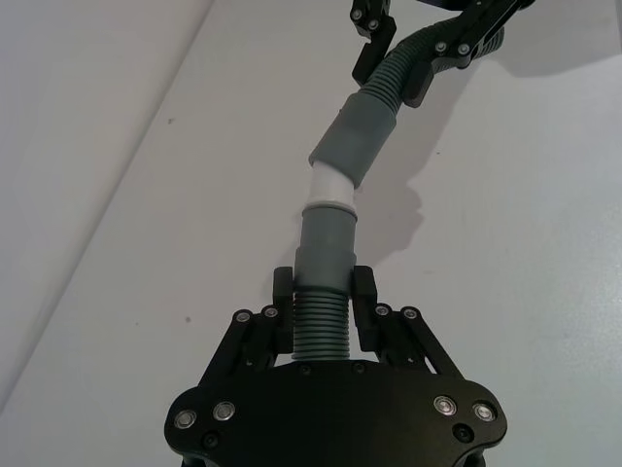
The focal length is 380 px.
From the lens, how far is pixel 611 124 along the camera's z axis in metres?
0.339

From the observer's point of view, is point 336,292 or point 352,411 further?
point 336,292

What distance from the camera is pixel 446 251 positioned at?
30.3 centimetres

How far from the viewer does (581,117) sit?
349mm

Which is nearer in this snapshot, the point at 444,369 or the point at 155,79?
the point at 444,369

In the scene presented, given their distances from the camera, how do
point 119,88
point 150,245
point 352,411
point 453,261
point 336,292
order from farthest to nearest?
point 119,88 → point 150,245 → point 453,261 → point 336,292 → point 352,411

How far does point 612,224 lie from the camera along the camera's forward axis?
286 millimetres

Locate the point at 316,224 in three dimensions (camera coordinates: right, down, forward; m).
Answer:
(0.003, -0.005, 0.173)

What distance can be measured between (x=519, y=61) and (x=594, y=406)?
0.346 metres

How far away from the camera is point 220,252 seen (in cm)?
36.3

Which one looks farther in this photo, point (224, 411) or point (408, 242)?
point (408, 242)

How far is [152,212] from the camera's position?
423mm

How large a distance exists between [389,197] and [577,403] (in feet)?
0.654

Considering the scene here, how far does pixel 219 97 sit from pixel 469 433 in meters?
0.498

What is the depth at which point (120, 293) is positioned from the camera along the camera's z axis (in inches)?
14.61

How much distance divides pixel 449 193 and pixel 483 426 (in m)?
0.260

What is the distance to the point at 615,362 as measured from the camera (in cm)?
23.7

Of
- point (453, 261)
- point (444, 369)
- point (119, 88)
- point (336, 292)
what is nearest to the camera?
point (444, 369)

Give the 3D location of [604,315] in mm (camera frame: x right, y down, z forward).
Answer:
(197, 54, 253)

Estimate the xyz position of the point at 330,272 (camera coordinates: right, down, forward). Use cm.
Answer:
(0.9, 1.6, 16.4)

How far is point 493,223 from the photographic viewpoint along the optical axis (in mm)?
308

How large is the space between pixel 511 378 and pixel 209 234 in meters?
0.283

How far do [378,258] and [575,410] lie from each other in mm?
160
